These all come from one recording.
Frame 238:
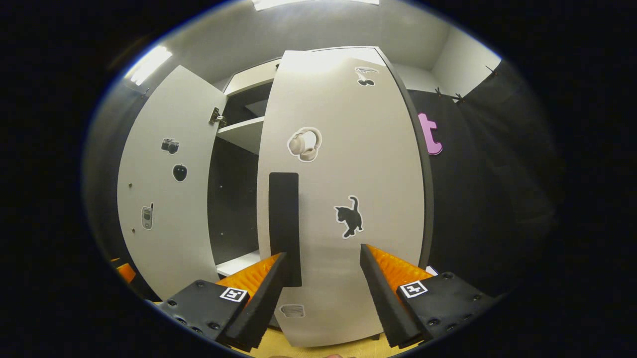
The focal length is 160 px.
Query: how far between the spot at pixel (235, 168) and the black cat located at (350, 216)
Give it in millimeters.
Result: approximately 446 millimetres
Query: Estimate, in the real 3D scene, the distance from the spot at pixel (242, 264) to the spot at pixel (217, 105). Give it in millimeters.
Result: approximately 570 millimetres
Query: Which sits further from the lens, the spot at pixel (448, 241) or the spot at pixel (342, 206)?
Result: the spot at pixel (448, 241)
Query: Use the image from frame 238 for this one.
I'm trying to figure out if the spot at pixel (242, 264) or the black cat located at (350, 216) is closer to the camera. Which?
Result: the black cat located at (350, 216)
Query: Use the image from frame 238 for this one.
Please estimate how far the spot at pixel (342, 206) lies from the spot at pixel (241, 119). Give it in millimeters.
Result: approximately 507 millimetres
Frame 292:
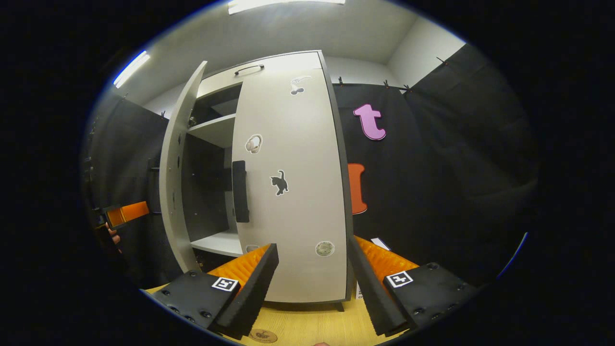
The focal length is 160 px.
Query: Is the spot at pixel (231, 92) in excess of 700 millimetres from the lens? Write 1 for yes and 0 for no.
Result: 0
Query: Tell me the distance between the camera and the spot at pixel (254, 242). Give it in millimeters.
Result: approximately 315 millimetres
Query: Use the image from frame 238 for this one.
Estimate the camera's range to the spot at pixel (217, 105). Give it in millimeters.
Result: approximately 353 millimetres
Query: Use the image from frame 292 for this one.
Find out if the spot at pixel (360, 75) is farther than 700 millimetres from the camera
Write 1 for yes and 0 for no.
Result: 1
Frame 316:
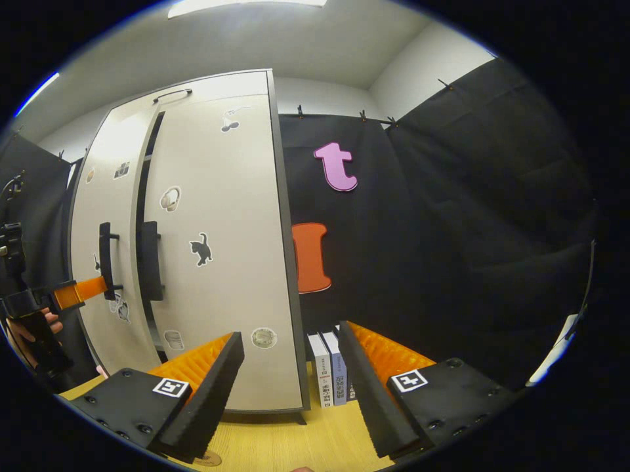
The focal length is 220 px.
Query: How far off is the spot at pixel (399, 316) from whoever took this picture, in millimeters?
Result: approximately 838 millimetres
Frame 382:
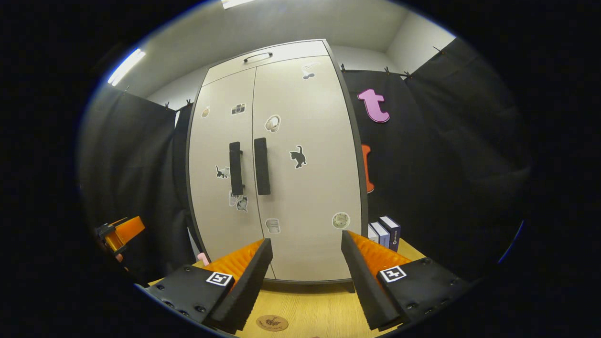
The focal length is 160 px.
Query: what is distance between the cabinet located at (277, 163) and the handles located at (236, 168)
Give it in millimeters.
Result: approximately 100 millimetres
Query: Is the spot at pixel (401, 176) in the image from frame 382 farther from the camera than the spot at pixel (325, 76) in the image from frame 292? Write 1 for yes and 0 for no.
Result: 1
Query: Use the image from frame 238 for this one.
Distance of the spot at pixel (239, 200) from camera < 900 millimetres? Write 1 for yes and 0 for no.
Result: 1
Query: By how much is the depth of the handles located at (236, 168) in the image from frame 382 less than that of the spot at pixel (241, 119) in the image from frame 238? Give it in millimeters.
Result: 147 millimetres
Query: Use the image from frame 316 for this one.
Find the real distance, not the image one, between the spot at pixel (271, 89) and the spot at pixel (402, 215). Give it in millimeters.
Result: approximately 755 millimetres
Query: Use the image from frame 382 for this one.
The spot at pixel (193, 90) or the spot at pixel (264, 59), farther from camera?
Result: the spot at pixel (193, 90)
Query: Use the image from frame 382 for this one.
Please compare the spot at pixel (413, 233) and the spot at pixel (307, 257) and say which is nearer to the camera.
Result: the spot at pixel (307, 257)
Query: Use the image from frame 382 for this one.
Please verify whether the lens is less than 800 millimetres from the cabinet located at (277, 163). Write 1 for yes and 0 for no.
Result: 1
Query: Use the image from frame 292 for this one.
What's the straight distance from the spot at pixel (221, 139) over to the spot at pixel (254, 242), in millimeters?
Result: approximately 500 millimetres
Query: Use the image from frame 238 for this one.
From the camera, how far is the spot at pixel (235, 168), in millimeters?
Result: approximately 491 millimetres
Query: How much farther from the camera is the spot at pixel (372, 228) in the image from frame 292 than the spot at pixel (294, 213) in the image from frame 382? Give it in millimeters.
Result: 402 millimetres
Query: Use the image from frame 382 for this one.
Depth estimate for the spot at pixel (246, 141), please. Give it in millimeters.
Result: approximately 370 millimetres
